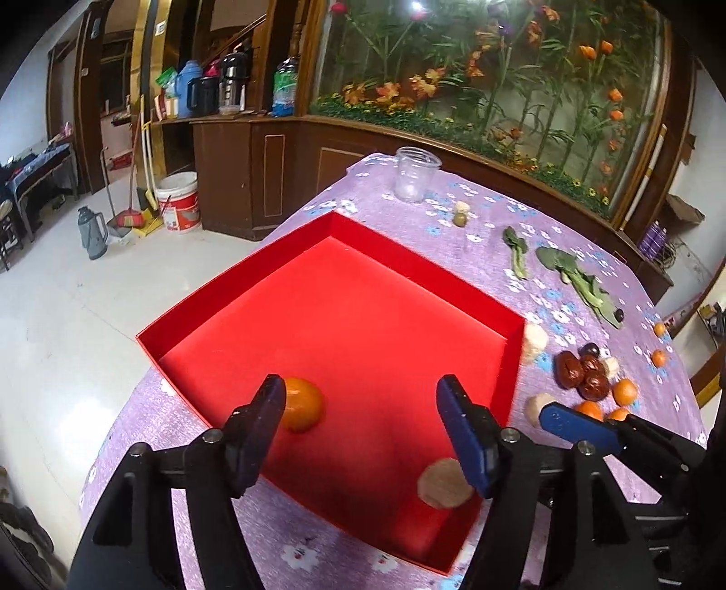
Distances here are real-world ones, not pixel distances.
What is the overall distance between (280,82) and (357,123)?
1.488ft

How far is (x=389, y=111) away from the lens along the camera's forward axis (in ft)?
3.587

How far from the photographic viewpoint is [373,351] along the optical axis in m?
0.221

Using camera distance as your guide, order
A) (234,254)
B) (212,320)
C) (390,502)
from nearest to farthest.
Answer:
(390,502) → (212,320) → (234,254)

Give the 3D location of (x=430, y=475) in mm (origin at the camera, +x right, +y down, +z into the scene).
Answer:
(41, 101, 140)

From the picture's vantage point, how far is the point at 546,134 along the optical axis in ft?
3.166

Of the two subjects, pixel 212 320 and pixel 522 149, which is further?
pixel 522 149

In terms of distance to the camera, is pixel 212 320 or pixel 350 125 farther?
pixel 350 125

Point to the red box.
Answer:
[511,359]

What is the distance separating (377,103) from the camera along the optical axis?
1076mm

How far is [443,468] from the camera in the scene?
0.470ft

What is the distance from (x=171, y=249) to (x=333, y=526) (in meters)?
1.773

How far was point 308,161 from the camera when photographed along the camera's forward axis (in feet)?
4.311

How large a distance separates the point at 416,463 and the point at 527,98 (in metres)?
1.504

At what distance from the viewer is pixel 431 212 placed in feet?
1.475

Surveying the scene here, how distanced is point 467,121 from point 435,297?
124.5 cm

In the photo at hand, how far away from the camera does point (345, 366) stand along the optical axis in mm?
205

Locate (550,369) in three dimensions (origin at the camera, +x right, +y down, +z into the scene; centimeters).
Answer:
(20.3, 6.9, 24.6)
